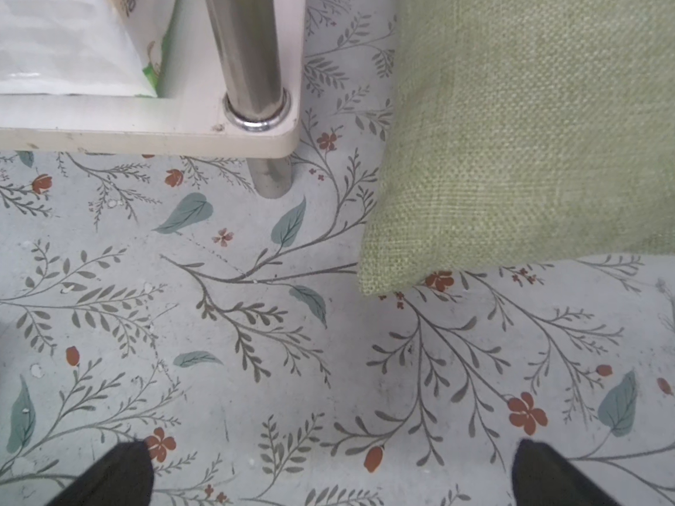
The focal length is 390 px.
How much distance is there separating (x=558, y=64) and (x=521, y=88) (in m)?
0.014

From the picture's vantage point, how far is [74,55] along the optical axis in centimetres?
15.1

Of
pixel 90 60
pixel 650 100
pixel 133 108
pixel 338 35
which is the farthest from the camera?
pixel 338 35

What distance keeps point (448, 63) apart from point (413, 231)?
0.068 metres

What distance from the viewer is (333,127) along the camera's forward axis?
259 mm

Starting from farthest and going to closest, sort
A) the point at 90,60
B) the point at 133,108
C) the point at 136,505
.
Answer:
the point at 133,108, the point at 90,60, the point at 136,505

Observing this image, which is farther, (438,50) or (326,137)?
(326,137)

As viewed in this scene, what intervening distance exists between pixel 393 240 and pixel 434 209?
1.8cm

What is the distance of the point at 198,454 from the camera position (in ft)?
0.616

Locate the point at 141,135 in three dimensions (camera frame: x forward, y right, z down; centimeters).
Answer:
(17.3, -8.7, -4.9)

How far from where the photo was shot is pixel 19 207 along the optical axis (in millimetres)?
227

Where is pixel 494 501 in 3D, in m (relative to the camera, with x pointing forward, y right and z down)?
(0.187, 0.073, 0.108)

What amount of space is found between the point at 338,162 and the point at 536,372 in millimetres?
158

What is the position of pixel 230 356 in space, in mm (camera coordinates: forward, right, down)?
(204, -56, 50)

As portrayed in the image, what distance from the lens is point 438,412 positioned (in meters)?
0.200

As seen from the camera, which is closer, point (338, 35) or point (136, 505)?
point (136, 505)

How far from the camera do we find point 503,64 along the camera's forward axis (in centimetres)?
14.6

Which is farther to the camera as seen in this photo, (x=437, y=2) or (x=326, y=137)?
(x=326, y=137)

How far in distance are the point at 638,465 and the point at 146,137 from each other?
0.275 m

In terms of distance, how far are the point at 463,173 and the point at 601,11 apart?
0.071 m

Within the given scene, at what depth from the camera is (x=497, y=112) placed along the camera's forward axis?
142mm

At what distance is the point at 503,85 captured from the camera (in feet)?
0.471

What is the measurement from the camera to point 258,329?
210 mm
